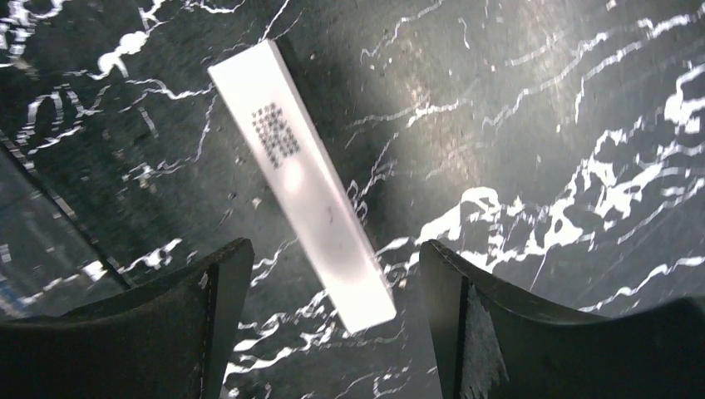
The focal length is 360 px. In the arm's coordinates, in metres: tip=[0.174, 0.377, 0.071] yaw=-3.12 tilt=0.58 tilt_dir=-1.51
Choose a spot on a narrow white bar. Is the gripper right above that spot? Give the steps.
Narrow white bar: at (250, 76)
Where the gripper would land: (338, 220)
Gap right in the image: about -0.037 m
Gap up in the image: about 0.068 m
Image right, in the arm's axes = (cos(yaw), sin(yaw)) = (cos(-3.12), sin(-3.12)) = (-1.000, -0.022)
Image up, in the arm's axes = (-sin(yaw), cos(yaw)) = (0.022, -1.000)
Move = gap right * image right + gap up * image up = -0.037 * (-1.000, -0.022) + 0.068 * (0.022, -1.000) = (0.038, -0.067) m
Target = tip + move = (0.174, 0.377) + (0.038, -0.067) = (0.212, 0.310) m
Length of the move = sqrt(0.038^2 + (-0.067)^2) = 0.077 m
Lined up (within 0.02 m)? 0.077 >= 0.02, so no
